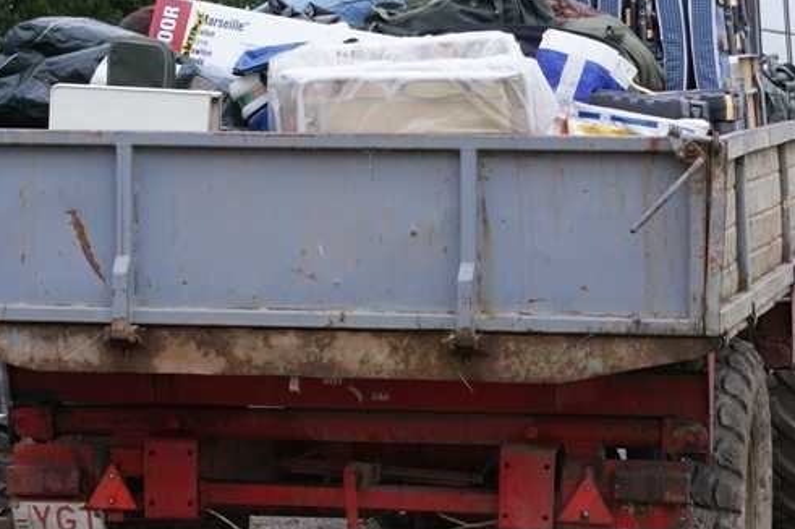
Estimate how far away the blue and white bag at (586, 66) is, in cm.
730.5
